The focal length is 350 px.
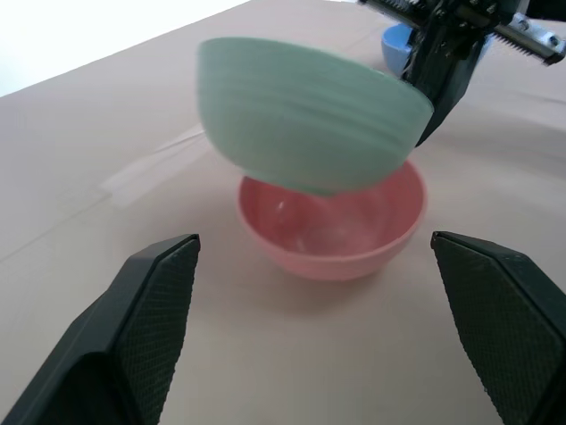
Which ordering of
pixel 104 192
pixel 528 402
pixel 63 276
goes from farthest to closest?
pixel 104 192
pixel 63 276
pixel 528 402

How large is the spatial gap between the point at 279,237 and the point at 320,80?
0.484 ft

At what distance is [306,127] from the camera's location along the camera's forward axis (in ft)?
0.516

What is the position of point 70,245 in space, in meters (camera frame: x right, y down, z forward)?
(-0.190, 0.030, 0.312)

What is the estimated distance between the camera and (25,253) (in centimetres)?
31.2

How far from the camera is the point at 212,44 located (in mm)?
170

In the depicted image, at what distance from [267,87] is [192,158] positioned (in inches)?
9.88

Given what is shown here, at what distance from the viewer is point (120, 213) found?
0.336 metres

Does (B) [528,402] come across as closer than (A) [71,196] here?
Yes

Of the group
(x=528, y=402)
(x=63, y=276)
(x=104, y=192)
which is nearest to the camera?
(x=528, y=402)

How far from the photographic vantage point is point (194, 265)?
96 mm

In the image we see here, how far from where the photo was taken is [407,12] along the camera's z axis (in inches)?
8.55

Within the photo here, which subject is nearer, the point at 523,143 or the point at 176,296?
the point at 176,296

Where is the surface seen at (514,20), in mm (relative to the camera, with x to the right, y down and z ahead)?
(131, -109, 197)

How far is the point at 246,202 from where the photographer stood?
0.862 feet

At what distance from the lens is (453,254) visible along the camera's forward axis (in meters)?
0.089

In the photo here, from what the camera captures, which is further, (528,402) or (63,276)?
(63,276)

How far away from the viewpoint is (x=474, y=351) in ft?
0.263

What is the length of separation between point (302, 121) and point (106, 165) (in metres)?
0.320

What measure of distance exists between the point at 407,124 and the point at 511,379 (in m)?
0.129

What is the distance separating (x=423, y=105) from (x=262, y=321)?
0.534ft

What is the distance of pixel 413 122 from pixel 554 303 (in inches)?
5.06

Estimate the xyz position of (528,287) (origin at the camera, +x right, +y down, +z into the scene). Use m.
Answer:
(0.047, 0.014, 0.066)
